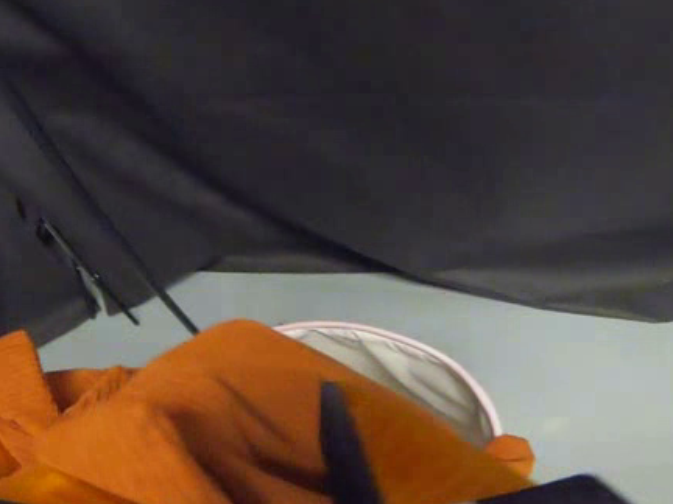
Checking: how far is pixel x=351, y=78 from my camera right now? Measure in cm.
About 61.6 cm.
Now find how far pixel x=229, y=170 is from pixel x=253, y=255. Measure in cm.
About 29.3 cm.
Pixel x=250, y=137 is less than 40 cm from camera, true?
No.
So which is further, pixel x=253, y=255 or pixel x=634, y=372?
Pixel x=253, y=255.
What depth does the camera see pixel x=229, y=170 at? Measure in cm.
About 82.5 cm.
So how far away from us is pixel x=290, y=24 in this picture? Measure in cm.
About 56.0 cm.
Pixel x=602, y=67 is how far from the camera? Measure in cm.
About 51.3 cm.
